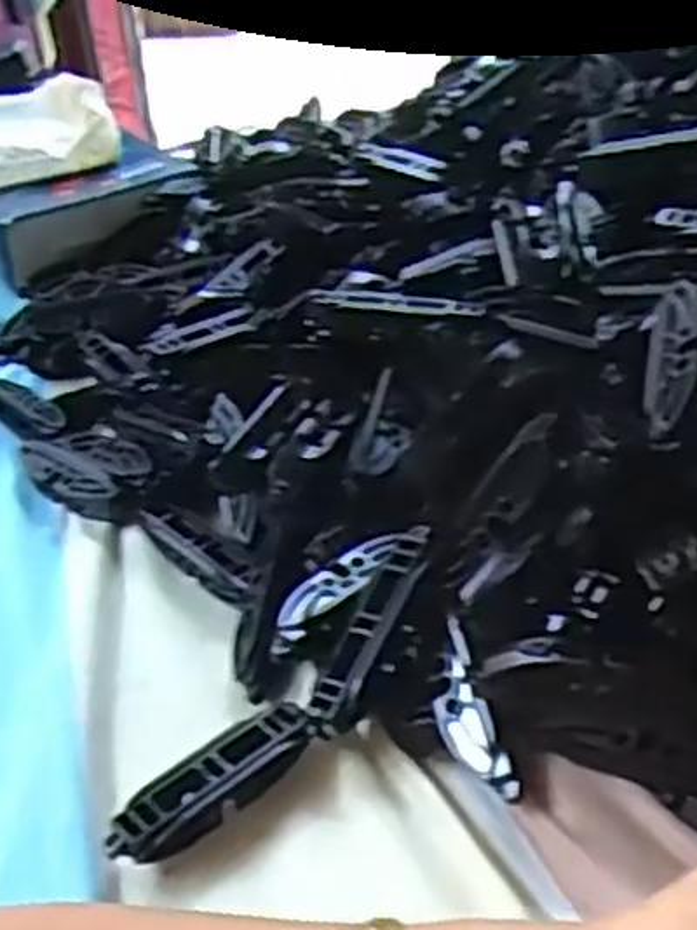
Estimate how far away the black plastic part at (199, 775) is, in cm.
37.2
